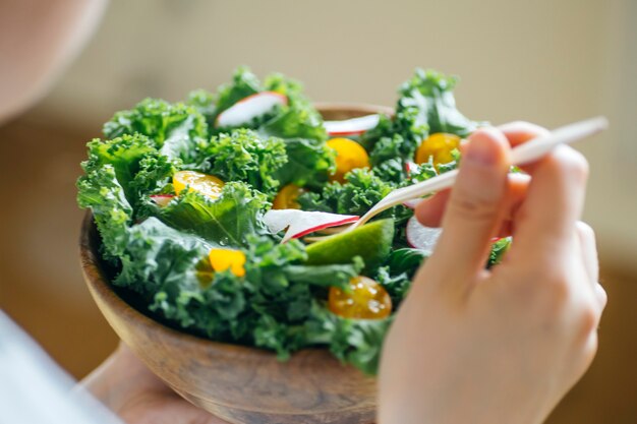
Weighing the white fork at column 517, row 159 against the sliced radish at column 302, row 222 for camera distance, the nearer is the white fork.
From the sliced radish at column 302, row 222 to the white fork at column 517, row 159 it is 12 cm.
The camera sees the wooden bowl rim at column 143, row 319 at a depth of 46 cm.
